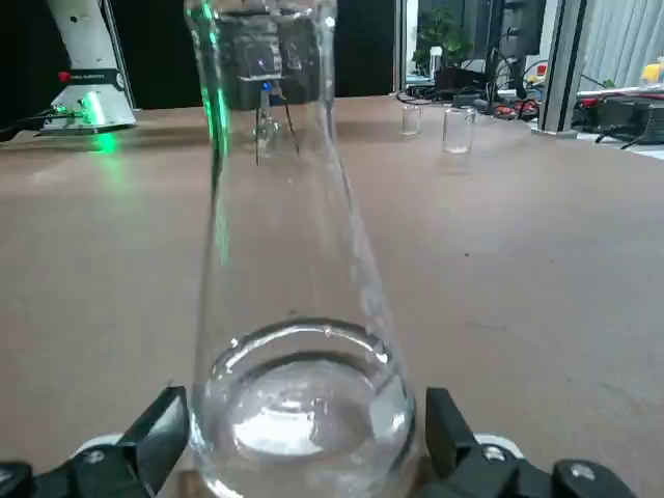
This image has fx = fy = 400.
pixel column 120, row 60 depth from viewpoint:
63 inches
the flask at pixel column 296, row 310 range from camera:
8 inches
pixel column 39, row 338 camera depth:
9 inches
